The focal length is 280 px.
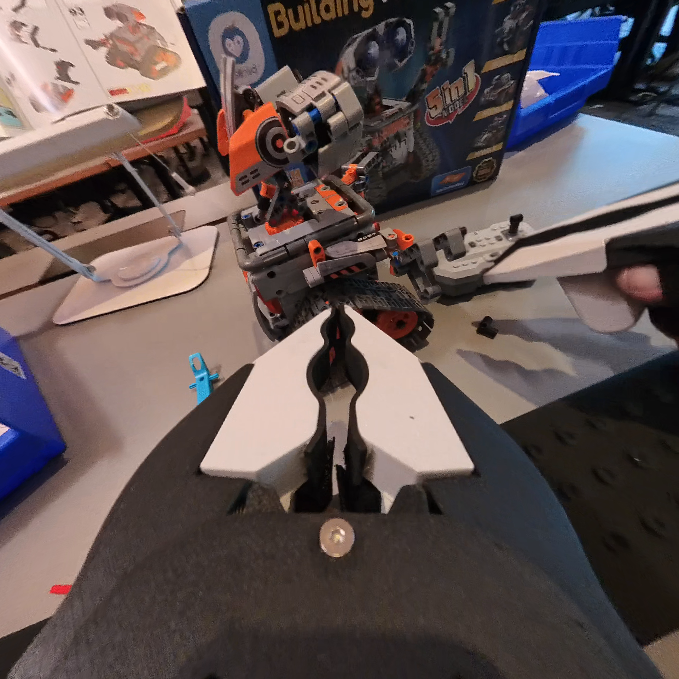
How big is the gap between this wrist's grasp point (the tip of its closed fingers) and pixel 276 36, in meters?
0.265

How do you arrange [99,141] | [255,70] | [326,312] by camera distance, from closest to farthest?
[326,312], [255,70], [99,141]

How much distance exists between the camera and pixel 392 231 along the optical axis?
0.608ft

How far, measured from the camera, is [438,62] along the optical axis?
0.281 meters

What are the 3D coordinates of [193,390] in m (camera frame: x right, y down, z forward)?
(-0.140, 0.049, 0.273)

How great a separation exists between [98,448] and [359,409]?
292 mm

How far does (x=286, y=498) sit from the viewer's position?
0.075m

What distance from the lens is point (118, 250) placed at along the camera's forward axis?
1.586 feet

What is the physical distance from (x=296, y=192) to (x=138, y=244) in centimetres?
41.5

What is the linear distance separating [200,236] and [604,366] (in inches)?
20.48

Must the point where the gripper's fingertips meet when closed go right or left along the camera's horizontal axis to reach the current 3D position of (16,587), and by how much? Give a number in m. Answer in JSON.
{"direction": "left", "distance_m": 0.222}

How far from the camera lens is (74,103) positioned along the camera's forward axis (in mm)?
276

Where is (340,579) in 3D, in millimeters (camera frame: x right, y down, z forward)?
(0, 37, 44)

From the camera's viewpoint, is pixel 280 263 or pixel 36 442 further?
pixel 36 442

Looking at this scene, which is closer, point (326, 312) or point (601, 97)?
point (326, 312)

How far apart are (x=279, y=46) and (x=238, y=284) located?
23.2 centimetres

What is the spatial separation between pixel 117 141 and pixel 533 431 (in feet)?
1.508

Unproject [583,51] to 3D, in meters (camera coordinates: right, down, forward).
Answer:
(0.379, -0.448, 0.442)

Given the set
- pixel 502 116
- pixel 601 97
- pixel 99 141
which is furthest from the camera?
pixel 601 97

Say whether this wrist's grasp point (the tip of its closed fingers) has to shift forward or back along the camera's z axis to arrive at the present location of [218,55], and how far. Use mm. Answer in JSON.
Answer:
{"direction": "forward", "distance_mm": 93}

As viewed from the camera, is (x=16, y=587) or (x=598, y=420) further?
(x=16, y=587)

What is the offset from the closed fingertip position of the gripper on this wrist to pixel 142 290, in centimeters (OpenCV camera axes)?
(-27.2, -5.3, 24.2)

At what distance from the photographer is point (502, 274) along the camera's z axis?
17.9 centimetres

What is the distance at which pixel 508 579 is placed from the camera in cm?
4.4

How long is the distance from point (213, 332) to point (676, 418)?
1.220 ft

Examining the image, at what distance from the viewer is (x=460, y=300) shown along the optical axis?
0.275 metres

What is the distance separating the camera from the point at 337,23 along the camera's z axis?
0.246 m
